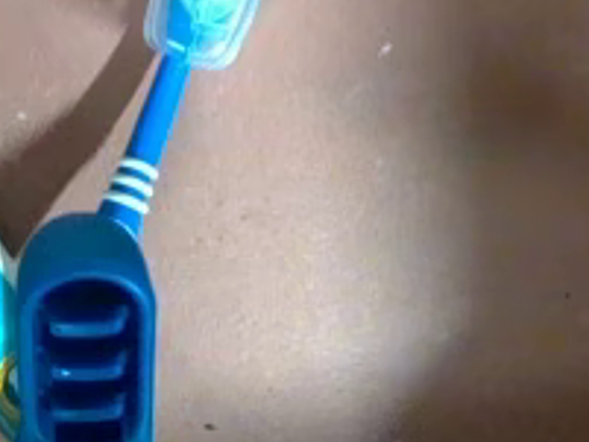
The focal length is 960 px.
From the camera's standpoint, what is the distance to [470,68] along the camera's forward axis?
20.8cm

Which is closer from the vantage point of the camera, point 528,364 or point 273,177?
point 273,177

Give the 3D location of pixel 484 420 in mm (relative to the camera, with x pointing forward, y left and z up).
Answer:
(229, -42, -45)

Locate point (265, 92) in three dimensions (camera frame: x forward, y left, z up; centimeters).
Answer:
(19.9, 0.7, 2.7)

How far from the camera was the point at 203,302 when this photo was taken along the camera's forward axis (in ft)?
0.681

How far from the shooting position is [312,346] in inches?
8.47

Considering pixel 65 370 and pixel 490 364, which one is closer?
pixel 65 370

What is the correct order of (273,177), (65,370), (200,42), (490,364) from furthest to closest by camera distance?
(490,364)
(273,177)
(200,42)
(65,370)

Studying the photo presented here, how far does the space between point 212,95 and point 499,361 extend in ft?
0.292

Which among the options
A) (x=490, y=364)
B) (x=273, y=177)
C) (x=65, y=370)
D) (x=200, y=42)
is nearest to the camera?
(x=65, y=370)

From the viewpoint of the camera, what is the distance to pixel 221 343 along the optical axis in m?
0.211

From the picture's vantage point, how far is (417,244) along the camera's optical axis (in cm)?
21.5

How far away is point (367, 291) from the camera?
0.215 meters

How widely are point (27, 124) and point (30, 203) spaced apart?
0.055 ft

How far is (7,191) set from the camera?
0.192 meters

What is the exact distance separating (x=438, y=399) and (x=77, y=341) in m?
0.161

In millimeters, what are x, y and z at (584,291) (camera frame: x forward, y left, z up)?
(226, -62, -16)

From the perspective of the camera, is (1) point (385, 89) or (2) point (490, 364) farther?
(2) point (490, 364)

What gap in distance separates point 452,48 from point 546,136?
0.028 m

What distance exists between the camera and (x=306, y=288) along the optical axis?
0.212 m

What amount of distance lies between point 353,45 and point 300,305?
5.7 cm

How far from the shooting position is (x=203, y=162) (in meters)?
0.200

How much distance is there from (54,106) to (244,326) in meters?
0.063
